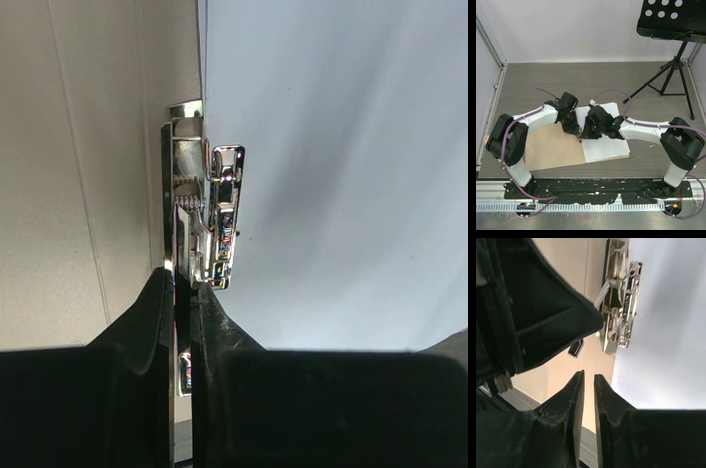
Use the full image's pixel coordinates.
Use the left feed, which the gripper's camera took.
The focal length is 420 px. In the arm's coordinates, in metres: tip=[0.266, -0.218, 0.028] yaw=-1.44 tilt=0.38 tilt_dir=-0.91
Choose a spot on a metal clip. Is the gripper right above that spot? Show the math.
Metal clip: at (216, 214)
Where the gripper would land: (177, 268)
Offset right in the picture ≈ 0.015 m
Offset up in the picture ≈ 0.019 m
Picture right, in the arm's axes = (cos(yaw), sin(yaw)) = (cos(-1.44), sin(-1.44)) = (0.130, -0.991)
Picture up, in the arm's axes = (-sin(yaw), cos(yaw)) = (0.991, 0.130)
Move = offset right * picture right + offset up * picture up = 0.015 * (0.130, -0.991) + 0.019 * (0.991, 0.130) = (0.021, -0.012) m
New position = tip + move = (0.266, -0.218) + (0.021, -0.012) = (0.287, -0.230) m
Distance to move = sqrt(0.021^2 + (-0.012)^2) = 0.024 m
Lined up (within 0.02 m)? 0.024 >= 0.02, so no
